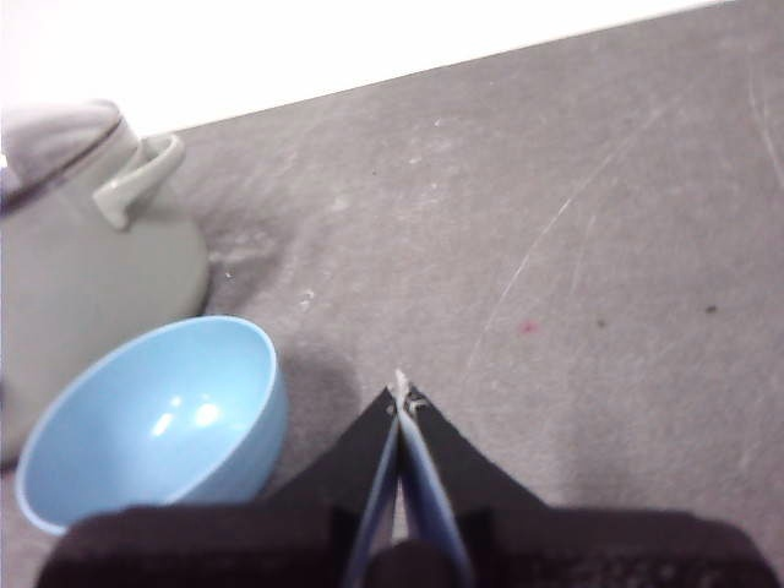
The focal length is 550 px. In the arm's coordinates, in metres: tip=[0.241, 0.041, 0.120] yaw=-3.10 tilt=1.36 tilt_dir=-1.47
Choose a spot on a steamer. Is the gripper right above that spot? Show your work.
Steamer: at (86, 234)
Spot straight below the gripper: below the picture
Offset right in the picture ≈ -0.176 m
Offset up in the picture ≈ 0.169 m
Picture right, in the arm's axes = (cos(yaw), sin(yaw)) = (cos(-3.10), sin(-3.10)) = (-0.999, -0.042)
Picture up, in the arm's axes = (-sin(yaw), cos(yaw)) = (0.042, -0.999)
Move = offset right * picture right + offset up * picture up = -0.176 * (-0.999, -0.042) + 0.169 * (0.042, -0.999) = (0.183, -0.161) m
Goal = tip + move = (0.241, 0.041) + (0.183, -0.161) = (0.424, -0.120) m
Distance to move = sqrt(0.183^2 + (-0.161)^2) = 0.244 m
Lined up (within 0.02 m)? 0.244 >= 0.02, so no
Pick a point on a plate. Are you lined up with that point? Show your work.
Plate: at (161, 423)
Spot straight below the gripper: below the picture
Offset right in the picture ≈ -0.157 m
Offset up in the picture ≈ 0.112 m
Picture right, in the arm's axes = (cos(yaw), sin(yaw)) = (cos(-3.10), sin(-3.10)) = (-0.999, -0.042)
Picture up, in the arm's axes = (-sin(yaw), cos(yaw)) = (0.042, -0.999)
Move = offset right * picture right + offset up * picture up = -0.157 * (-0.999, -0.042) + 0.112 * (0.042, -0.999) = (0.162, -0.105) m
Goal = tip + move = (0.241, 0.041) + (0.162, -0.105) = (0.403, -0.064) m
Distance to move = sqrt(0.162^2 + (-0.105)^2) = 0.193 m
Lined up (within 0.02 m)? 0.193 >= 0.02, so no
